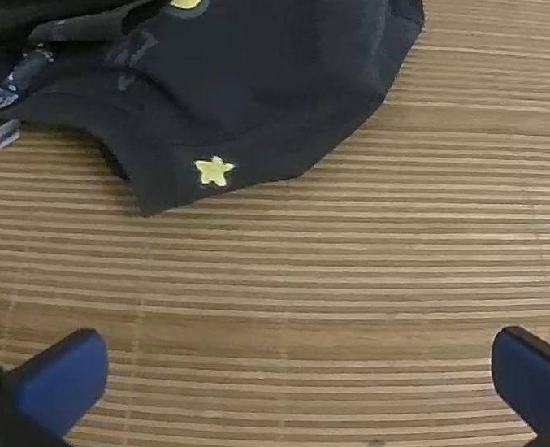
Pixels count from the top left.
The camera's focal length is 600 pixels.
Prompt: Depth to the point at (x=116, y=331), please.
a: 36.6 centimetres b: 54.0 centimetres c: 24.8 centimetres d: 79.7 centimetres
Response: c

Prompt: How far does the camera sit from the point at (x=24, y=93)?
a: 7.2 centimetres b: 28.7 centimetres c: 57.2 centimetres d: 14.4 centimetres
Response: b

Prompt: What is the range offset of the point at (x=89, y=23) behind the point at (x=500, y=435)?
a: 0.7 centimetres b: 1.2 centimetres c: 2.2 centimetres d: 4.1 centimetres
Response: d

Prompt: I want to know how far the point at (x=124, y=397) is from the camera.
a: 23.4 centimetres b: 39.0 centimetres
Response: a

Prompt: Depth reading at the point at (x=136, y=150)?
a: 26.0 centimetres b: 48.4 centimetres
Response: a

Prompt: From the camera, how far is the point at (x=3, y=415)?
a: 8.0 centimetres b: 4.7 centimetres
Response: a

